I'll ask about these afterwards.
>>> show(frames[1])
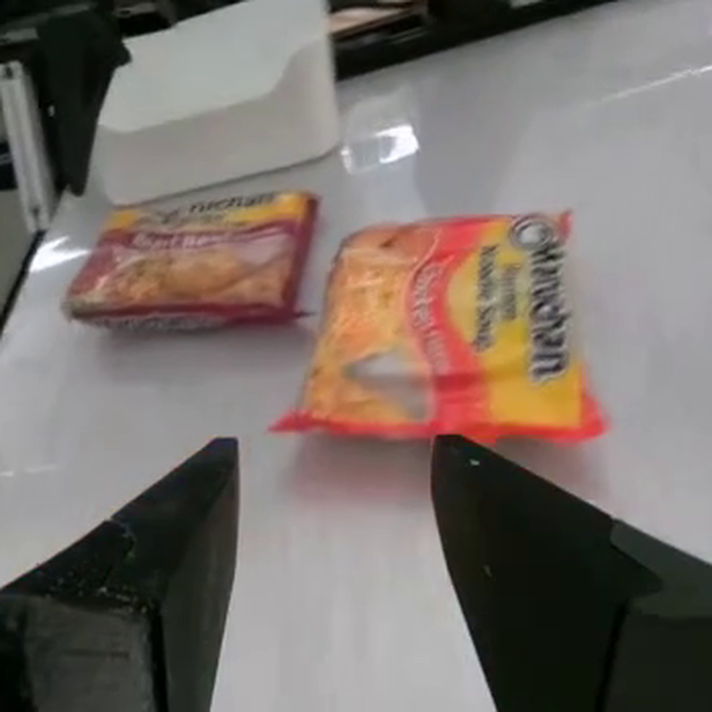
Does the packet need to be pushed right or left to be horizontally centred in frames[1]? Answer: right
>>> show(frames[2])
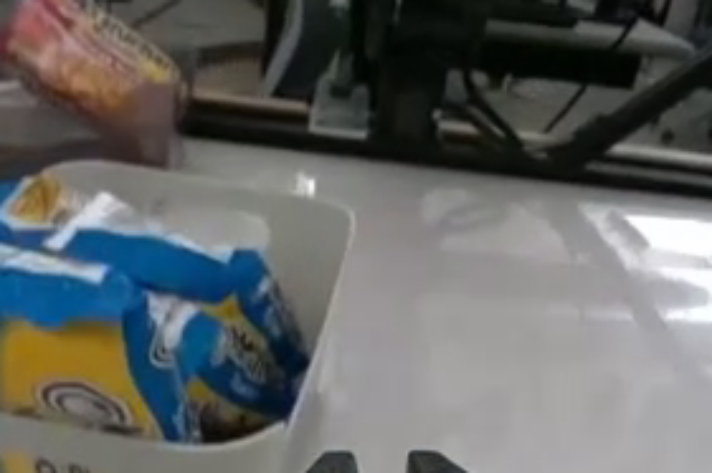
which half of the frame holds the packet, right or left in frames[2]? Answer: left
